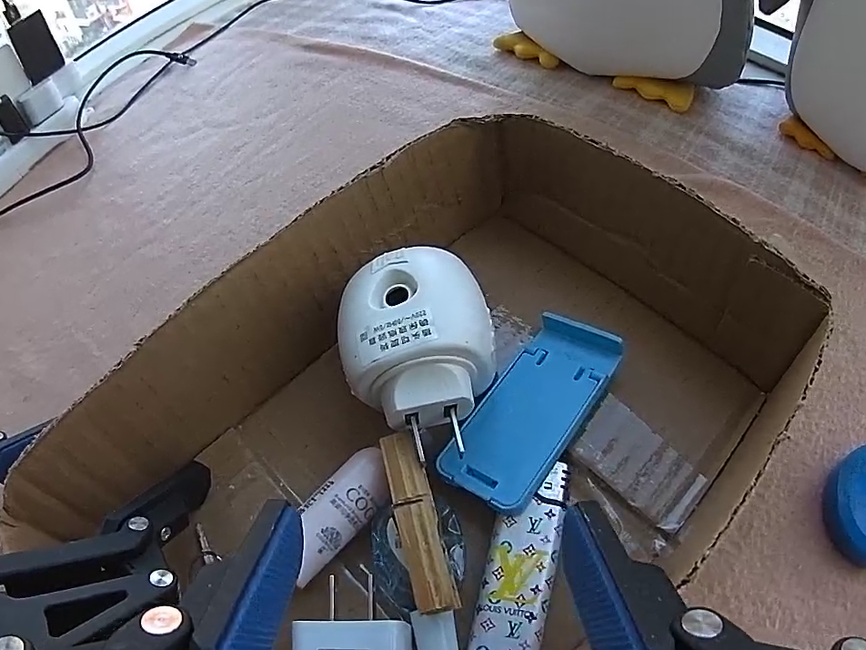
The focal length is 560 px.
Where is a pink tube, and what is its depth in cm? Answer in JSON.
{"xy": [342, 509], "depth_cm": 17.9}
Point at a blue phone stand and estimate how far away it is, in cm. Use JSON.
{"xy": [533, 413], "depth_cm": 19.6}
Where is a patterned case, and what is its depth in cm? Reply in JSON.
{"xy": [515, 609], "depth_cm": 16.3}
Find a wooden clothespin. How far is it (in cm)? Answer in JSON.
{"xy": [421, 529], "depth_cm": 16.4}
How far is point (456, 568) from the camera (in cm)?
17.2
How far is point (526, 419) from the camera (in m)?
0.20
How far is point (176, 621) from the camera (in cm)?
7.3
